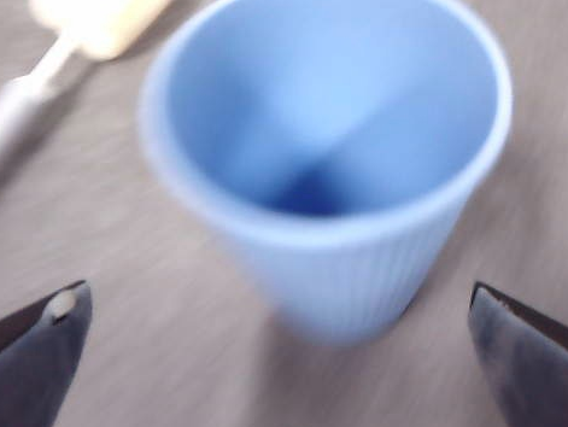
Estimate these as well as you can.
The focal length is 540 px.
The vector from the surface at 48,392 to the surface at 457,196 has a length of 9.0 centimetres.
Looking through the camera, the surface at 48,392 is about 11.1 centimetres away.
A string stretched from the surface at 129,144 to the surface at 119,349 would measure 10.0 centimetres.
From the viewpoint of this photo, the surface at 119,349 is 20.9 centimetres away.
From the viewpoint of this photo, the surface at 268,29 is 14.6 centimetres away.
